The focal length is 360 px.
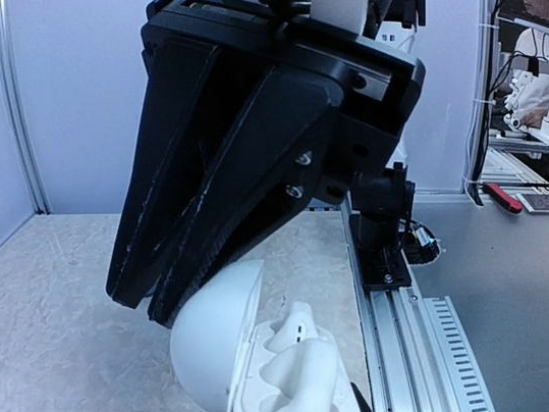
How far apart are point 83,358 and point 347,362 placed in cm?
31.8

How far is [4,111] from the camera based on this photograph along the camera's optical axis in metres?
0.66

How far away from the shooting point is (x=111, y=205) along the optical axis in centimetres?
79.8

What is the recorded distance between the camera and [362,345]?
385mm

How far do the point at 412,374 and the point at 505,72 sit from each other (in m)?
0.59

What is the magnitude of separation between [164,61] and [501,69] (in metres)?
0.71

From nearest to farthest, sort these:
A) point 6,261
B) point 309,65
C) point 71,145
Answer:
1. point 309,65
2. point 6,261
3. point 71,145

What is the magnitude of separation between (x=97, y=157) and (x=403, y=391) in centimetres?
74.4

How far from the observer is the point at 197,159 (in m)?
0.10

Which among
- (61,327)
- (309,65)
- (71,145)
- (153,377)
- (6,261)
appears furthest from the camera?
(71,145)

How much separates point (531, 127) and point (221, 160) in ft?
4.69

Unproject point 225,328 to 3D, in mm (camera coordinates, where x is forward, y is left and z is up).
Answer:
(77, 11, -27)

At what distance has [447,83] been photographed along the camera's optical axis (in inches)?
24.41

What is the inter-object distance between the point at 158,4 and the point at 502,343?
0.46 meters

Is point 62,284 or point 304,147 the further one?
point 62,284

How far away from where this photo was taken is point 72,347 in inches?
15.31

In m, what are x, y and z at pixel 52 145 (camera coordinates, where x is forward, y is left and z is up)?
(0.734, 0.525, 0.148)

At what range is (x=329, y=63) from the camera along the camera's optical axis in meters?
0.09

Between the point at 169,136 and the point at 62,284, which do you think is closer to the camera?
the point at 169,136

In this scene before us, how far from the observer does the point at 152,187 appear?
0.300ft

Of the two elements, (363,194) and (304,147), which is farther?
(363,194)

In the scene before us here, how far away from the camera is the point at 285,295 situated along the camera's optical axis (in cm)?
47.4

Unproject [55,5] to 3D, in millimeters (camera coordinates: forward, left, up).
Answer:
(586, 466, 429)
